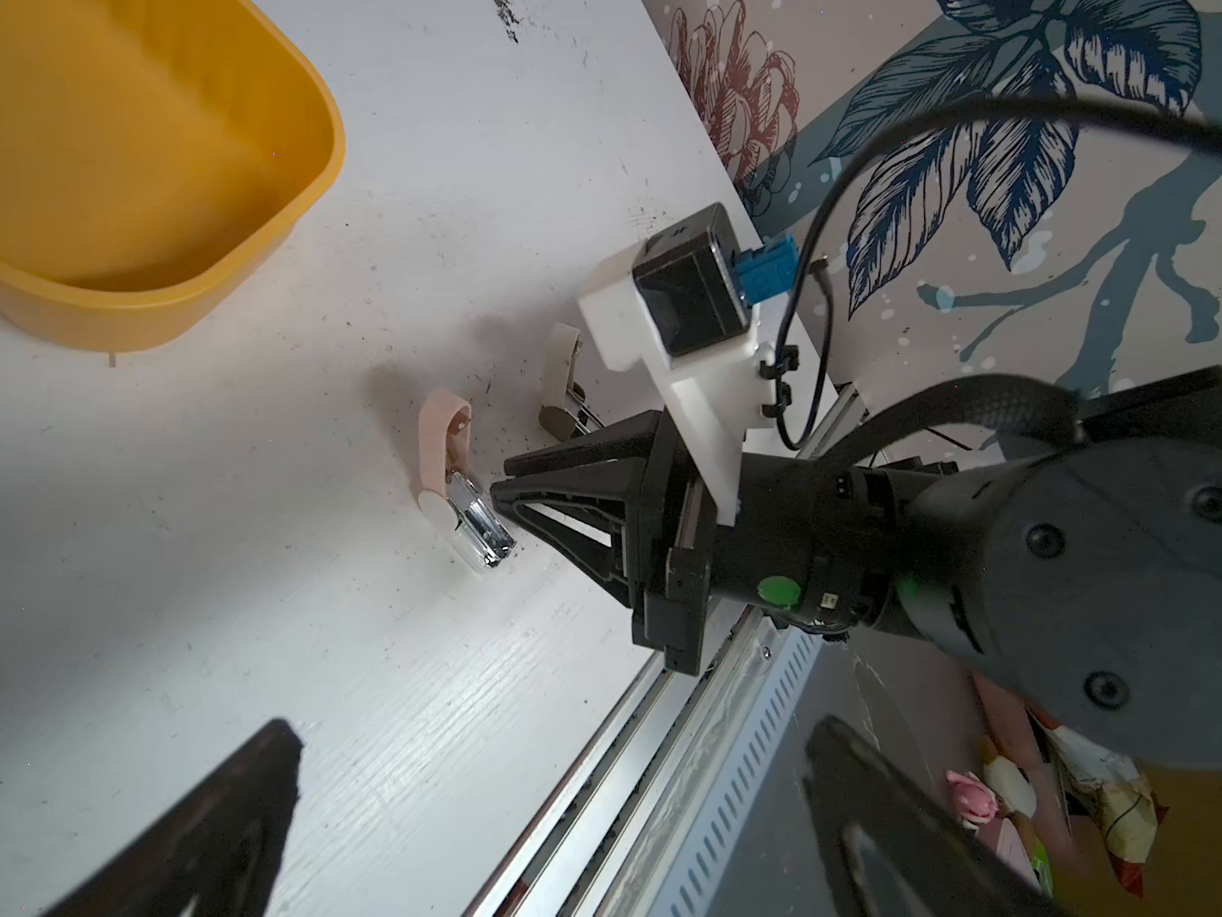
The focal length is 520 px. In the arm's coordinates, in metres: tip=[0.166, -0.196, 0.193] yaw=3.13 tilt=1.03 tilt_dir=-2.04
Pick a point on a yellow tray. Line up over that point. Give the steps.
Yellow tray: pixel (93, 154)
Where the gripper would land: (304, 713)
Gap right in the picture ≈ -0.132 m
Gap up in the picture ≈ 0.221 m
Picture right, in the arm's axes = (cos(yaw), sin(yaw)) = (cos(3.13), sin(3.13)) = (-1.000, 0.012)
Picture up, in the arm's axes = (-sin(yaw), cos(yaw)) = (-0.012, -1.000)
Move = gap right * picture right + gap up * picture up = -0.132 * (-1.000, 0.012) + 0.221 * (-0.012, -1.000) = (0.129, -0.223) m
New position = tip + move = (0.166, -0.196) + (0.129, -0.223) = (0.295, -0.419) m
Distance to move = sqrt(0.129^2 + (-0.223)^2) = 0.258 m
Lined up already (within 0.02 m)? 0.258 >= 0.02, so no
